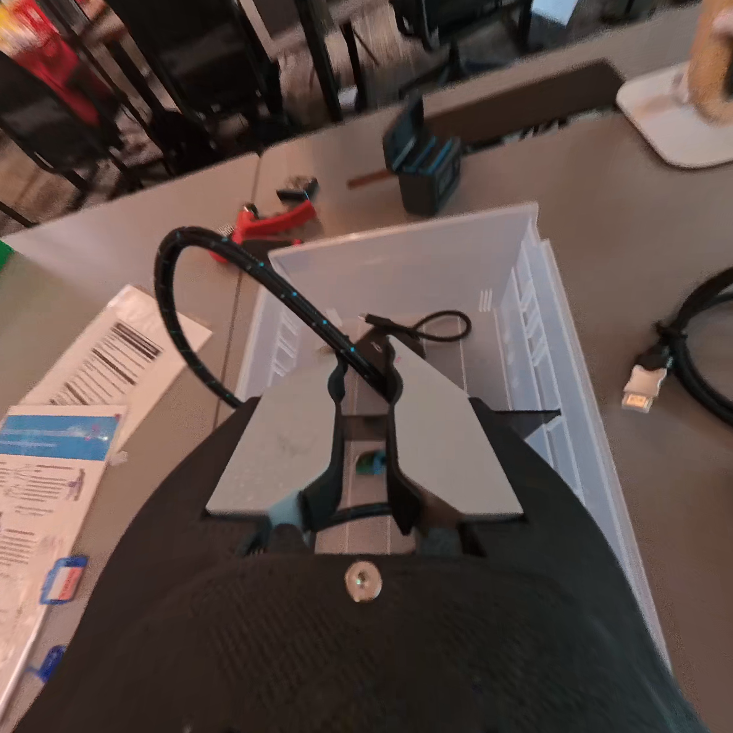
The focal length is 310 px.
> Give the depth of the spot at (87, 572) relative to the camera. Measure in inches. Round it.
12 inches.
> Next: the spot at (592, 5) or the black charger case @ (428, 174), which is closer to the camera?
The black charger case @ (428, 174).
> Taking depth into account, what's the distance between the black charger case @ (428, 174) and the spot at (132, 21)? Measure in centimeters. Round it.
187 centimeters.
